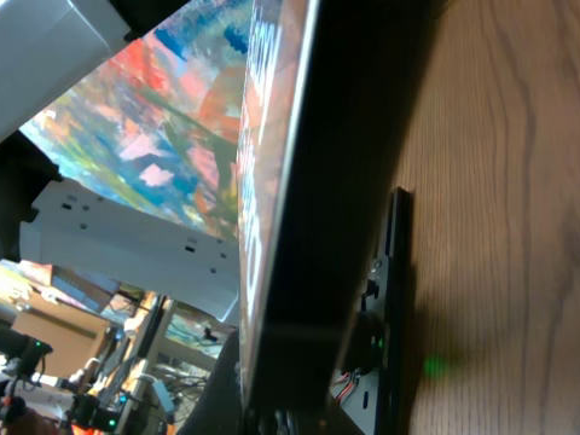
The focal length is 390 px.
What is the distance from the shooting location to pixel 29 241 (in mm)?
283

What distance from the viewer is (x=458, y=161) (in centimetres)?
46.3

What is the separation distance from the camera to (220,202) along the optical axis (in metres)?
1.279

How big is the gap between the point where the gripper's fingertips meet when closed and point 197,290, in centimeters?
23.8

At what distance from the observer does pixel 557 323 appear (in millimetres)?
294

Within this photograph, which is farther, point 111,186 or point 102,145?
point 111,186

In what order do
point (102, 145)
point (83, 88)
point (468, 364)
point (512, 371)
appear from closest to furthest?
point (512, 371) → point (468, 364) → point (83, 88) → point (102, 145)

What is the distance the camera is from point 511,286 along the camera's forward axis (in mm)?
336

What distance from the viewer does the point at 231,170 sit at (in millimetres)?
1143

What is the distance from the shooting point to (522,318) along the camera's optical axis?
12.45 inches

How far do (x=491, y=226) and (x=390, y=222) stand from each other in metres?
0.124

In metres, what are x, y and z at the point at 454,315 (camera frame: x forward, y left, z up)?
(0.369, -0.148, -0.089)

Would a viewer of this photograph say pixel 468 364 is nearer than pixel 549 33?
Yes

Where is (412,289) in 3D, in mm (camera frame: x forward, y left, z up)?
(432, -129, -76)

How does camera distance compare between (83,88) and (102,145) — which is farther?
(102,145)

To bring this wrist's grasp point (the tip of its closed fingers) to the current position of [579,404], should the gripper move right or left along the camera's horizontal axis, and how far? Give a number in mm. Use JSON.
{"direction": "right", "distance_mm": 188}

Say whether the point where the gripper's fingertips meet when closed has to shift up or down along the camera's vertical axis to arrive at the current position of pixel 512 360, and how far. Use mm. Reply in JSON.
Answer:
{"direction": "down", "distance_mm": 72}

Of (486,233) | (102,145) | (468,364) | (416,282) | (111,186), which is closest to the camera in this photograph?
(468,364)

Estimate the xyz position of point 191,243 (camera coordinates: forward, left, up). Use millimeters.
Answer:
(337, 87, -23)

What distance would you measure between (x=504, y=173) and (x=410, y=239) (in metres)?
0.121

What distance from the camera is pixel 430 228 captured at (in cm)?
45.1

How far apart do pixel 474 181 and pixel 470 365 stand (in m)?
0.190

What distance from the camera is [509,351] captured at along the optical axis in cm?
31.4

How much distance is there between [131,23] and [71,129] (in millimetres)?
1136

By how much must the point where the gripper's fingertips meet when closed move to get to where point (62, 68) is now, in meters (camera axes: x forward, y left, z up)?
(0.110, 0.116, 0.117)

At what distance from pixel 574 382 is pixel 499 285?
91mm

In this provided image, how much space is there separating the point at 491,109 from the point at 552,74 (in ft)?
0.212
